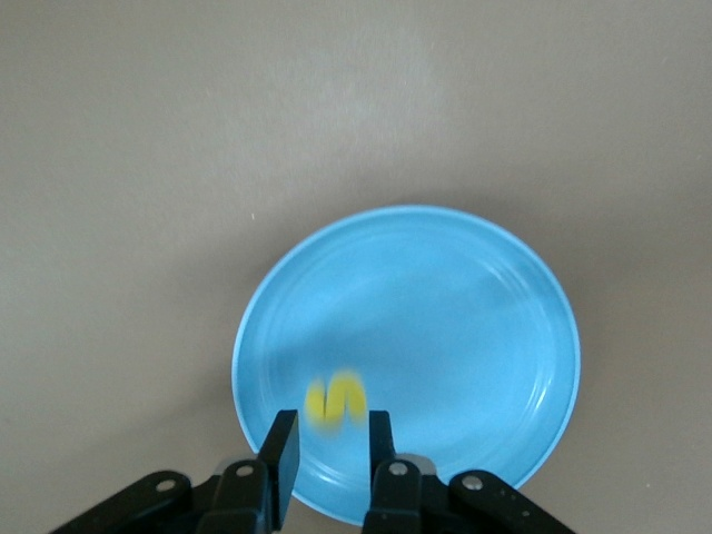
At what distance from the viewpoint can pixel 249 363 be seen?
243 mm

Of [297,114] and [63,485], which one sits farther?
[63,485]

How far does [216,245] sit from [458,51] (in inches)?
6.75

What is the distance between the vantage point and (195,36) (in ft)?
0.73

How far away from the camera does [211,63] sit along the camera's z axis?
0.23m

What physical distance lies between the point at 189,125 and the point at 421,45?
0.433 feet

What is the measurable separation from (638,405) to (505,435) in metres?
0.09

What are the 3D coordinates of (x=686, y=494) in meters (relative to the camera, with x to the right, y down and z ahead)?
(0.225, 0.152, 0.294)

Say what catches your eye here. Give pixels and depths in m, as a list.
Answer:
- round blue plate [467,323]: 0.256 m

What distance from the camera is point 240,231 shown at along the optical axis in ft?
0.81

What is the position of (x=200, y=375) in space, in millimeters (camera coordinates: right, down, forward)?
(-97, 63, 263)

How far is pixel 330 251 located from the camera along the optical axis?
238mm

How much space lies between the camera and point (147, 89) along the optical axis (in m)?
0.23

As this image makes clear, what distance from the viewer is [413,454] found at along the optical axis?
10.18 inches

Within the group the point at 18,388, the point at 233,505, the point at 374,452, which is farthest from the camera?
the point at 18,388

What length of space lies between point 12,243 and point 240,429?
0.17 meters

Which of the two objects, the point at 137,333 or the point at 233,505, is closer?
the point at 233,505

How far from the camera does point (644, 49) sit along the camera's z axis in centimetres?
23.5
